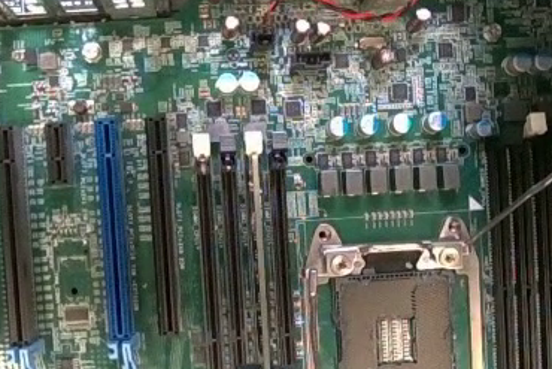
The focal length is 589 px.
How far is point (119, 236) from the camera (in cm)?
24.2
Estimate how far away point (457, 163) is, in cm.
25.2
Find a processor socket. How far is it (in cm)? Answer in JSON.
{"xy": [396, 333], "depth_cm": 25.2}
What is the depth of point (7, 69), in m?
0.25
